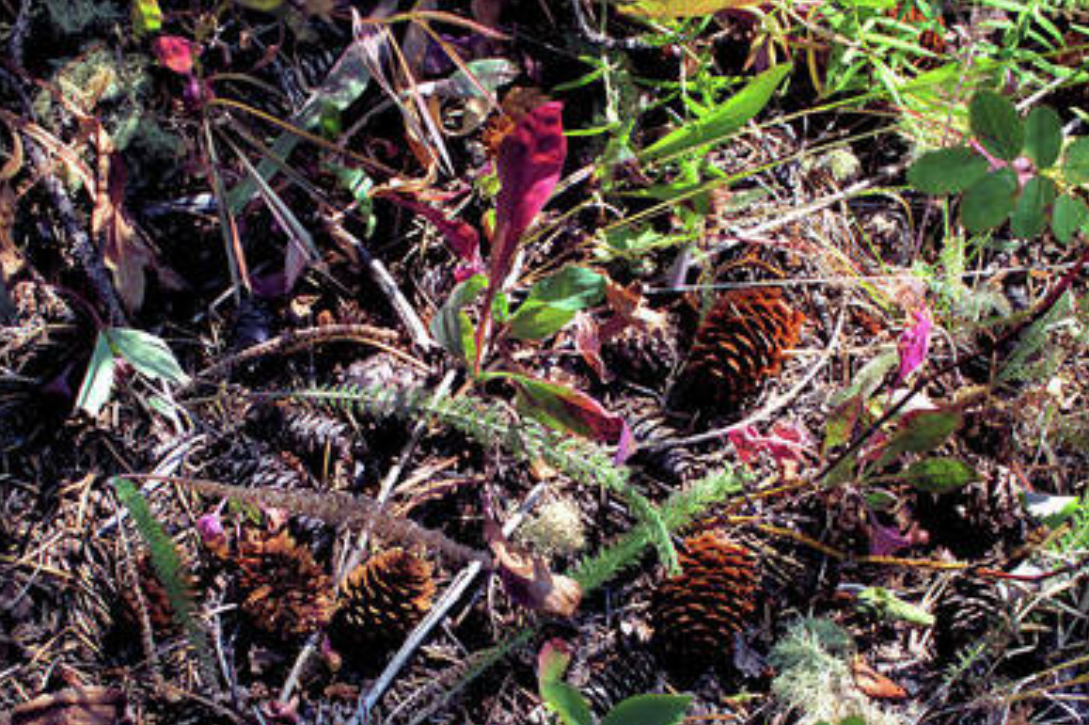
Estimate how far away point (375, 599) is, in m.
0.86
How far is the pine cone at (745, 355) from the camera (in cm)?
89.8
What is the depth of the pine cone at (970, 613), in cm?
89.9
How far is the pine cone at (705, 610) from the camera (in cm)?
87.1
